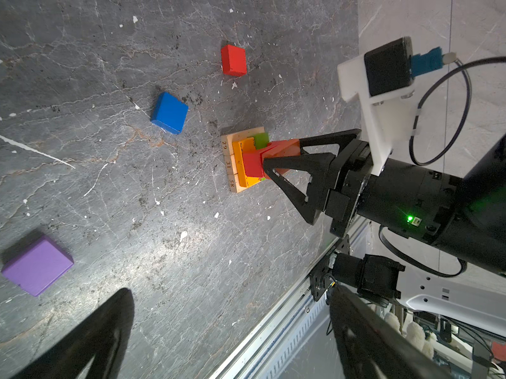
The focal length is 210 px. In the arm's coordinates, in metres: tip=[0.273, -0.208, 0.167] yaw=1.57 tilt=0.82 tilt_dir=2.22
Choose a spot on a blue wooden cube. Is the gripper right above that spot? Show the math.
Blue wooden cube: at (169, 115)
Spot straight below the gripper: (128, 232)
Offset right in the picture ≈ 0.035 m
Offset up in the picture ≈ 0.112 m
Picture right, in the arm's axes = (cos(yaw), sin(yaw)) = (cos(1.57), sin(1.57)) = (0.001, 1.000)
Picture up, in the arm's axes = (-sin(yaw), cos(yaw)) = (-1.000, 0.001)
Move = offset right × picture right + offset up × picture up = 0.035 × (0.001, 1.000) + 0.112 × (-1.000, 0.001) = (-0.112, 0.035) m
Goal = tip + move = (0.273, -0.208) + (-0.112, 0.035) = (0.161, -0.173) m
Length of the move = √((-0.112)² + 0.035²) = 0.117 m
Lined up (within 0.02 m)? 0.117 ≥ 0.02, so no
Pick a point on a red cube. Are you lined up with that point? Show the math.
Red cube: at (232, 53)
Spot straight below the gripper: (128, 232)
Offset right in the picture ≈ 0.117 m
Offset up in the picture ≈ 0.199 m
Picture right, in the arm's axes = (cos(yaw), sin(yaw)) = (cos(1.57), sin(1.57)) = (0.001, 1.000)
Picture up, in the arm's axes = (-sin(yaw), cos(yaw)) = (-1.000, 0.001)
Move = offset right × picture right + offset up × picture up = 0.117 × (0.001, 1.000) + 0.199 × (-1.000, 0.001) = (-0.199, 0.117) m
Goal = tip + move = (0.273, -0.208) + (-0.199, 0.117) = (0.074, -0.091) m
Length of the move = √((-0.199)² + 0.117²) = 0.231 m
Lined up (within 0.02 m)? 0.231 ≥ 0.02, so no
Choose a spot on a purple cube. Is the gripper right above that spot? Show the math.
Purple cube: at (34, 270)
Spot straight below the gripper: (128, 232)
Offset right in the picture ≈ -0.068 m
Offset up in the picture ≈ -0.013 m
Picture right, in the arm's axes = (cos(yaw), sin(yaw)) = (cos(1.57), sin(1.57)) = (0.001, 1.000)
Picture up, in the arm's axes = (-sin(yaw), cos(yaw)) = (-1.000, 0.001)
Move = offset right × picture right + offset up × picture up = -0.068 × (0.001, 1.000) + (-0.013) × (-1.000, 0.001) = (0.013, -0.068) m
Goal = tip + move = (0.273, -0.208) + (0.013, -0.068) = (0.286, -0.276) m
Length of the move = √(0.013² + (-0.068)²) = 0.069 m
Lined up (within 0.02 m)? 0.069 ≥ 0.02, so no
